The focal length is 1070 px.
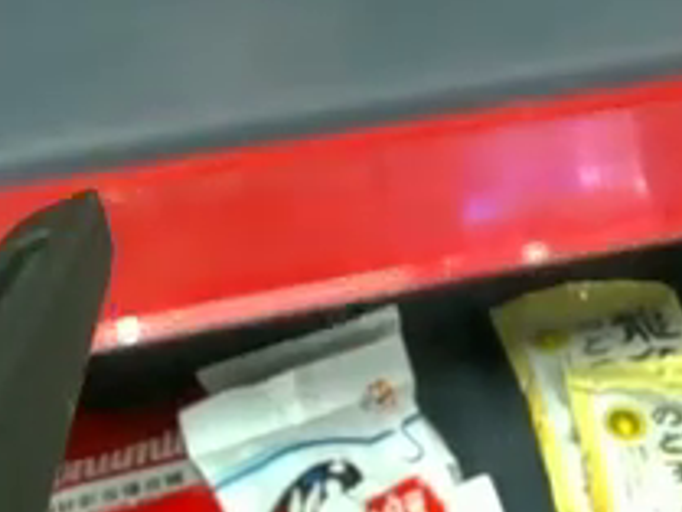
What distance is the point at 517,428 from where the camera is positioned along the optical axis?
680mm

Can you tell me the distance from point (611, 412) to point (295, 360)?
0.204 m

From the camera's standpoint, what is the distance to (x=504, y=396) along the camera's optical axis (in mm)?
699

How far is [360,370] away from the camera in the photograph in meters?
0.653

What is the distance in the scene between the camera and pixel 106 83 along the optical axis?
0.270 m

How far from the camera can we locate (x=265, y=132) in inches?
9.89

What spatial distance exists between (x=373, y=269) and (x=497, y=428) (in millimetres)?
446

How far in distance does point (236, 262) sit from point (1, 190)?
5.4 centimetres

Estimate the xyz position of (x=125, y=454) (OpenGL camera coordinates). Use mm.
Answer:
(-128, -122, -666)

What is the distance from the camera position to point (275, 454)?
0.625 metres

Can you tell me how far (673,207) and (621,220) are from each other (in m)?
0.014

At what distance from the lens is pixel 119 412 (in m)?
0.710

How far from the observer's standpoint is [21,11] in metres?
0.301

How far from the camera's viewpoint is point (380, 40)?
0.274 m

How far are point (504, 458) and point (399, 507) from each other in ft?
0.318

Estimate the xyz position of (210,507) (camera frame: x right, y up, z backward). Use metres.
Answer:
(-0.071, -0.143, -0.612)

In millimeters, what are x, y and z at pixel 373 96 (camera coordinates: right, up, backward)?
(9, 37, -255)
